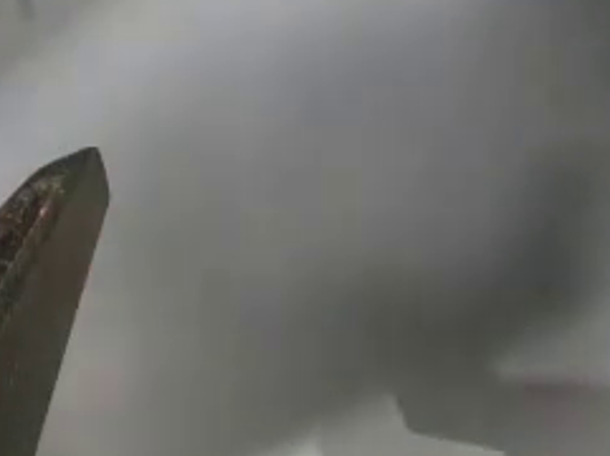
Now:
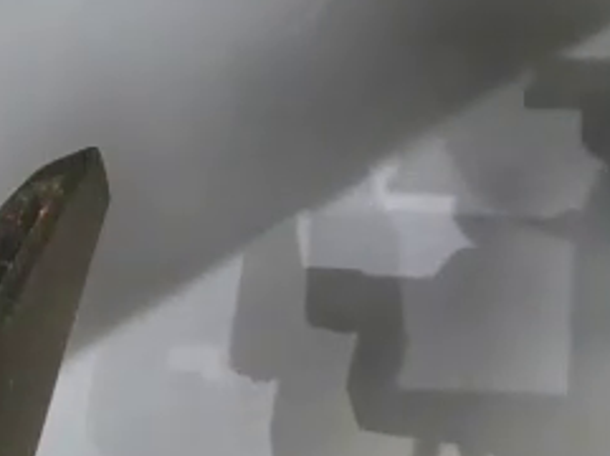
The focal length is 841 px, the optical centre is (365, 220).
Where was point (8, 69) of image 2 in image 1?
[207, 109]
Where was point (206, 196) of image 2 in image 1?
[445, 266]
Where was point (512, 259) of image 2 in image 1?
out of view
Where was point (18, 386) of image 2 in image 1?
on the gripper
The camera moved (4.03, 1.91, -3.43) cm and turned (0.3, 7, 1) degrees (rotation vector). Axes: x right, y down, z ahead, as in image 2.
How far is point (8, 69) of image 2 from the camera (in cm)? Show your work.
Match in image 1: (207, 109)
Lens distortion: small
Corrected for the turn = (207, 109) rotated by (-0.3, -7, -1) degrees = (96, 114)
Disparity in x = 96 − 8 = 88 px
Pixels from centre = 96 − 365 = -269 px
Depth = (focal length × move right − pixels from centre × move ahead) / disparity = (841 × 4.03 − (-269) × (-3.43)) / 88 = (3389.23 − 922.67) / 88 = 2466.56 / 88 = 28.0 cm
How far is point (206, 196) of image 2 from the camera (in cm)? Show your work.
Match in image 1: (445, 266)
Lens distortion: small
Corrected for the turn = (445, 266) rotated by (-0.3, -7, -1) degrees = (343, 270)
Disparity in x = 343 − 206 = 137 px
Pixels from centre = 343 − 365 = -22 px
Depth = (focal length × move right − pixels from centre × move ahead) / disparity = (841 × 4.03 − (-22) × (-3.43)) / 137 = (3389.23 − 75.46) / 137 = 3313.77 / 137 = 24.2 cm
